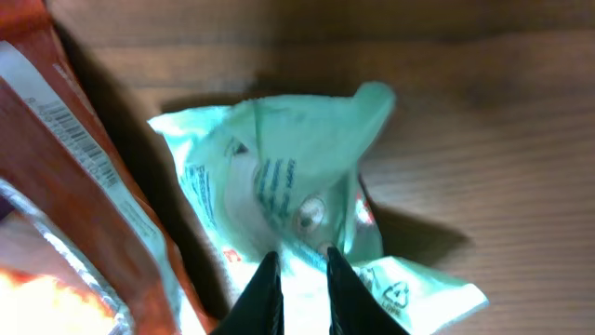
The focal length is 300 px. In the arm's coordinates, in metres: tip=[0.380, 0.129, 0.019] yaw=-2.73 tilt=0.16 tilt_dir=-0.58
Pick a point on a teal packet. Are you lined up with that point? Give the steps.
Teal packet: pixel (267, 152)
Spot straight below the gripper: (296, 261)
Offset right in the picture ≈ -0.010 m
Offset up in the picture ≈ 0.037 m
Picture right, in the arm's axes = (cos(yaw), sin(yaw)) = (cos(-2.73), sin(-2.73)) = (-0.916, -0.400)
Picture up, in the arm's axes = (-sin(yaw), cos(yaw)) = (0.400, -0.916)
Move = offset right * picture right + offset up * picture up = -0.010 * (-0.916, -0.400) + 0.037 * (0.400, -0.916) = (0.024, -0.030) m
Goal = tip + move = (0.380, 0.129) + (0.024, -0.030) = (0.404, 0.099) m
Length of the move = sqrt(0.024^2 + (-0.030)^2) = 0.038 m
Lined up (within 0.02 m)? 0.038 >= 0.02, so no
